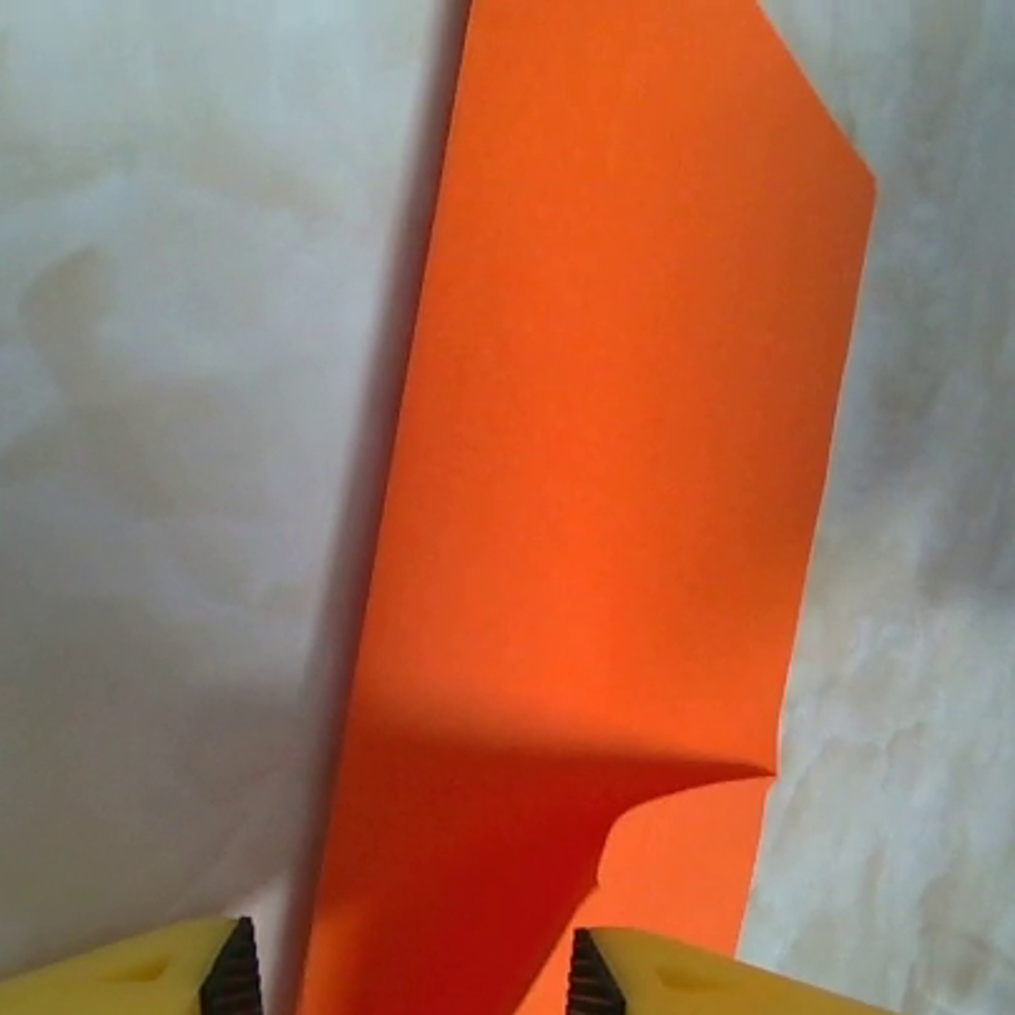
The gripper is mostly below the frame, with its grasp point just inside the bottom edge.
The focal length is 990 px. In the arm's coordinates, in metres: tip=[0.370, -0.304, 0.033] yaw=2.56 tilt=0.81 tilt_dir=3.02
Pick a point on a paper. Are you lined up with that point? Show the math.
Paper: at (599, 453)
Going straight down, the gripper lands at: (321, 923)
Gap right in the picture ≈ 0.044 m
Gap up in the picture ≈ 0.050 m
Picture right, in the arm's axes = (cos(yaw), sin(yaw)) = (cos(2.56), sin(2.56)) = (-0.836, 0.549)
Picture up, in the arm's axes = (-sin(yaw), cos(yaw)) = (-0.549, -0.836)
Move = gap right × picture right + gap up × picture up = 0.044 × (-0.836, 0.549) + 0.050 × (-0.549, -0.836) = (-0.064, -0.018) m
New position = tip + move = (0.370, -0.304) + (-0.064, -0.018) = (0.306, -0.322) m
Length of the move = √((-0.064)² + (-0.018)²) = 0.066 m
Lined up (within 0.02 m)? 0.066 ≥ 0.02, so no
